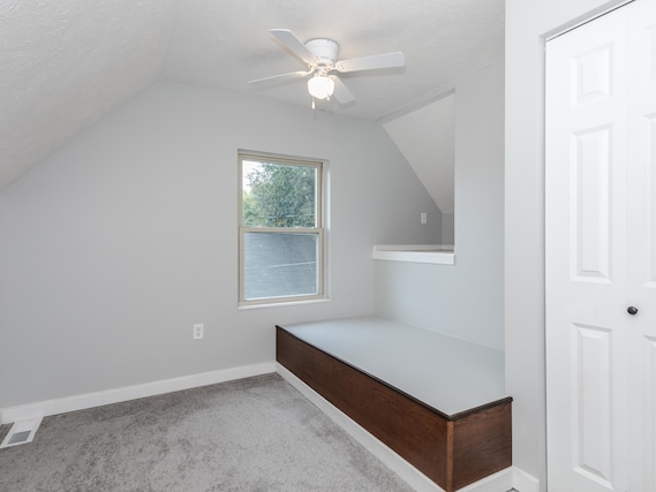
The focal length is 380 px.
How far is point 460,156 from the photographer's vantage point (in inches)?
114

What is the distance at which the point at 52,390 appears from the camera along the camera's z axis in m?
2.46

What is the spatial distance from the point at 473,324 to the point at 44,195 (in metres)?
3.02

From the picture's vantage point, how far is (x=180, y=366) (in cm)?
286

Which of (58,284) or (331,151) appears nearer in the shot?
(58,284)

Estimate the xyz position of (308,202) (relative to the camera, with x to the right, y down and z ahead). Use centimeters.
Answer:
(-18, -40, 351)

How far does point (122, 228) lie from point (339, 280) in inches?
72.1

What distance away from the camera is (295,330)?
3.09m

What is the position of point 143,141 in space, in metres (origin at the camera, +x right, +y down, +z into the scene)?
(-1.32, -0.75, 2.72)

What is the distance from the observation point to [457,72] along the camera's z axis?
8.82 ft

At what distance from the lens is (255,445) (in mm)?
2095

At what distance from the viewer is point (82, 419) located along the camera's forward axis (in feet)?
7.79

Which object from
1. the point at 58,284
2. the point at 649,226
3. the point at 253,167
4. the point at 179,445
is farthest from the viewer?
the point at 253,167

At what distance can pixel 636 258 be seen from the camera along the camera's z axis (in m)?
1.37

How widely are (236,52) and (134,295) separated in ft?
5.88

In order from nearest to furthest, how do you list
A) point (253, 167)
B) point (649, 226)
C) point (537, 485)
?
point (649, 226) → point (537, 485) → point (253, 167)

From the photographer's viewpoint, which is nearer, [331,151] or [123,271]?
[123,271]

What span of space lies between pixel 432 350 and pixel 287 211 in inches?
67.1

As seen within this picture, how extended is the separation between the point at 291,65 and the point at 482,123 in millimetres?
1398

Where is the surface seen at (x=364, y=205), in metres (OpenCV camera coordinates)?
(0.35, -0.39, 3.64)

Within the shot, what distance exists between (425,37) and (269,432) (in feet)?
8.20

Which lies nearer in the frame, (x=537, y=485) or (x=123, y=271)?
(x=537, y=485)

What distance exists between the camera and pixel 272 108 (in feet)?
10.5
